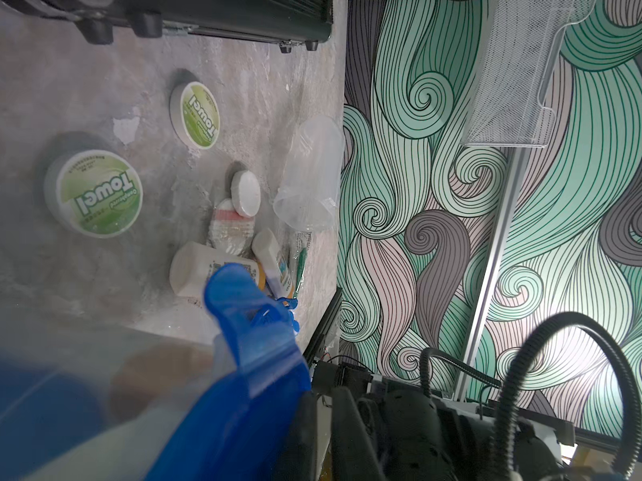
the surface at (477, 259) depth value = 740 mm
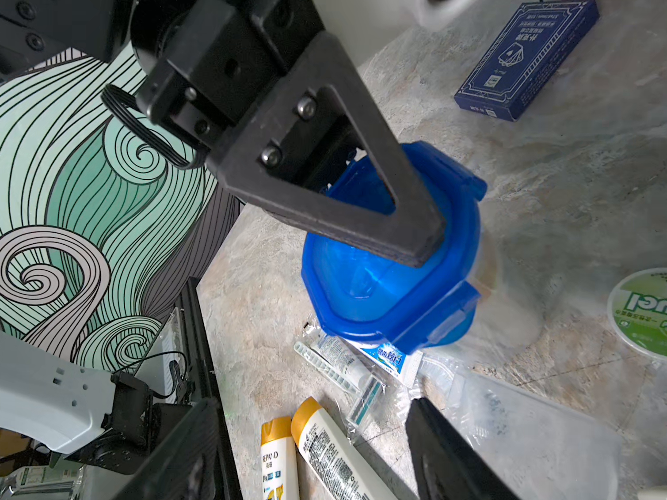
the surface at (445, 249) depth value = 114 mm
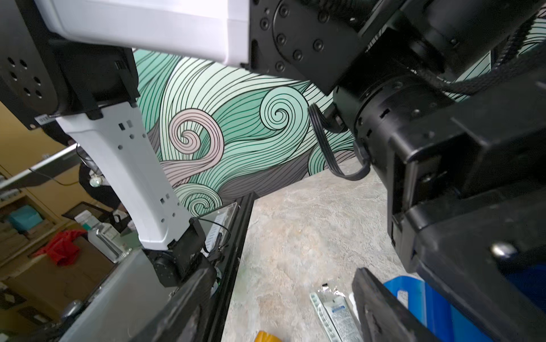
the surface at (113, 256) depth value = 717 mm
